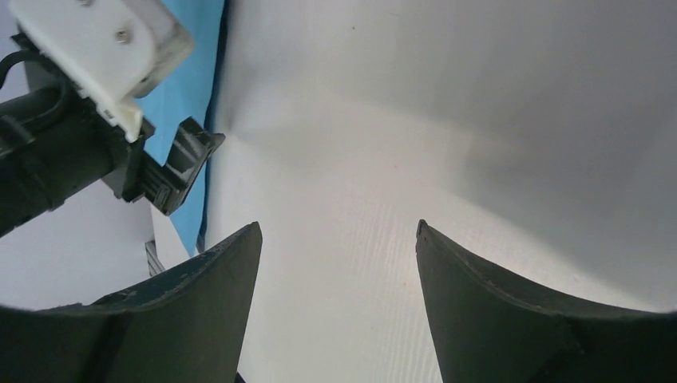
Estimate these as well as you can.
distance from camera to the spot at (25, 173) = 17 cm
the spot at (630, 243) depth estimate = 12 cm
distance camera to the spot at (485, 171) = 15 cm
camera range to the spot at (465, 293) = 9 cm
